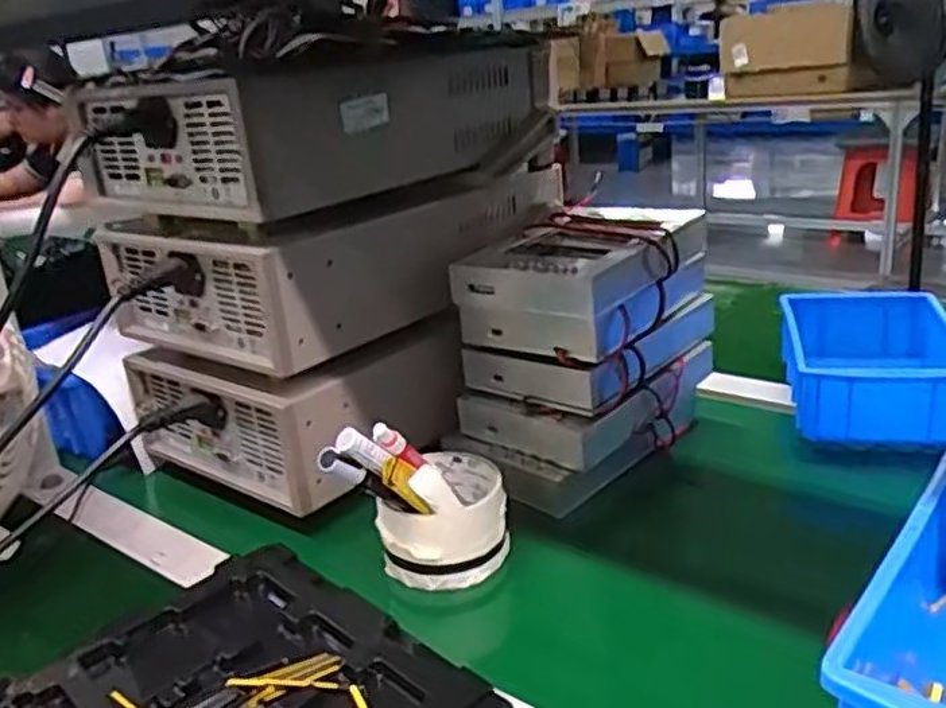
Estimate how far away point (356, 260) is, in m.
0.654
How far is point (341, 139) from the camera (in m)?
0.620
